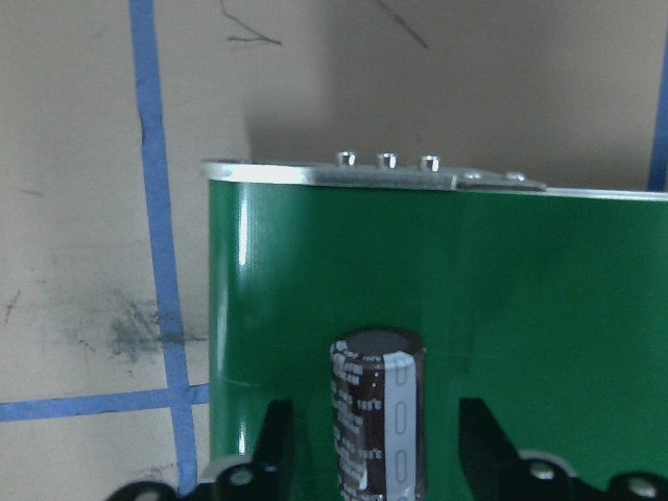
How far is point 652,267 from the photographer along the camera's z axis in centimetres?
18.4

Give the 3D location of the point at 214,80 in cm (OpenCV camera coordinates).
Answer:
(-5.4, -7.4, 21.1)

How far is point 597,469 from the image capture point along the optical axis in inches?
7.85

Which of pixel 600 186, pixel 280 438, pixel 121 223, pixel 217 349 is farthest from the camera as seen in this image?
pixel 600 186

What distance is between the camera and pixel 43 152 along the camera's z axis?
0.686 ft

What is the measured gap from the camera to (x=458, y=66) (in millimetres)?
222

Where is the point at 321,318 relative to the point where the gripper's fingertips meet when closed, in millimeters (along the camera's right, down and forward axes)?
(-18, -34, 7)

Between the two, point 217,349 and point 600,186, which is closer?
point 217,349

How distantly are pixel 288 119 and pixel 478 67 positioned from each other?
91 mm

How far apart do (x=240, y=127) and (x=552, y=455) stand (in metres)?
0.191

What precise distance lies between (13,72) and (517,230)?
8.37 inches

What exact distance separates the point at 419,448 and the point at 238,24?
183mm

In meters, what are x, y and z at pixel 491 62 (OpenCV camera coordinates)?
(0.071, -0.087, 0.223)

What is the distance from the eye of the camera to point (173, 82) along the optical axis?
209 millimetres

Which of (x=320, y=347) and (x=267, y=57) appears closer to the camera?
(x=320, y=347)

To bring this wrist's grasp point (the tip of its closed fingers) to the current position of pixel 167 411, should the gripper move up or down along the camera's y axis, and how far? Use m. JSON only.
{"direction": "down", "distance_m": 0.023}

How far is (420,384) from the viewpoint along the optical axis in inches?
6.20

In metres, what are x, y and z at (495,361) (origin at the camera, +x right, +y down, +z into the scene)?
(0.059, 0.042, 0.182)

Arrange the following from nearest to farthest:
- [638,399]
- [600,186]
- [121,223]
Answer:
[638,399]
[121,223]
[600,186]

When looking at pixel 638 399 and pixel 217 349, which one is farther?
pixel 638 399

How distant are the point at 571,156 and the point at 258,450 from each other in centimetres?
20.2

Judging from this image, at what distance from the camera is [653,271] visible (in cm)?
18.5

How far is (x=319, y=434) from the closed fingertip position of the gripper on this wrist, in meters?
0.024

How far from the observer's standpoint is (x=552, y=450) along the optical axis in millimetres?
195

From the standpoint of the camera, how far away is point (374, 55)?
0.217 metres

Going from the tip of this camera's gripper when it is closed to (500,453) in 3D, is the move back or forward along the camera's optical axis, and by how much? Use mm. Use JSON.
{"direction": "back", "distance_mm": 40}

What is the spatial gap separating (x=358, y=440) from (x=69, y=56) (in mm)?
192
